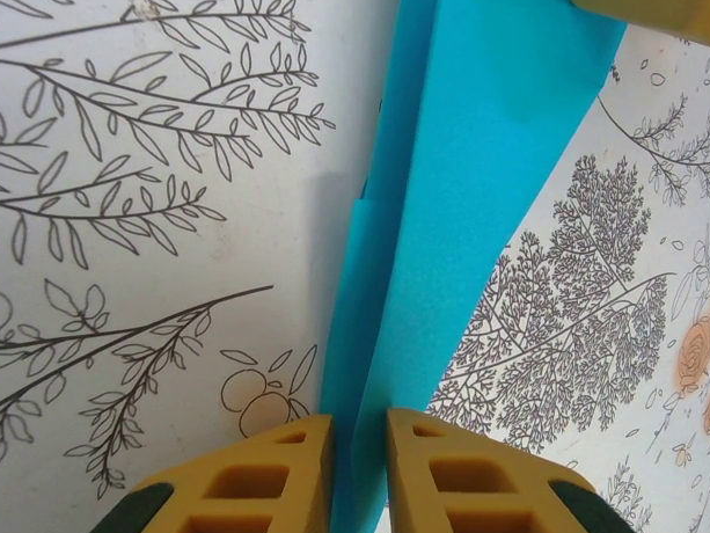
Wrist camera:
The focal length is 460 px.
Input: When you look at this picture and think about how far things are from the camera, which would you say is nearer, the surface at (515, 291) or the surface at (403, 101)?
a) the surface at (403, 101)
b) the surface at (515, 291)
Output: a
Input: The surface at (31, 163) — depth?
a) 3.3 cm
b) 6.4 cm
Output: b
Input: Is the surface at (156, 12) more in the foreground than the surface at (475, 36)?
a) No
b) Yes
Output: b
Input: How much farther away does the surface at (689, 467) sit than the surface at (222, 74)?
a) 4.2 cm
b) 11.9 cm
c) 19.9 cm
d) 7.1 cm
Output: b
